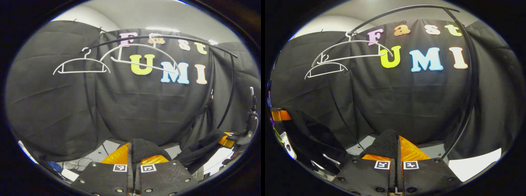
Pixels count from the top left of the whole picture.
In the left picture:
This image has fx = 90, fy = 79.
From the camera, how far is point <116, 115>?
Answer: About 1.200m.
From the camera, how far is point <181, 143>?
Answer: About 1.070m.
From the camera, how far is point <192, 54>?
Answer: About 0.785m.
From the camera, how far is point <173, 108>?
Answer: About 1.004m.
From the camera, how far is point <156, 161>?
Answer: About 0.076m.
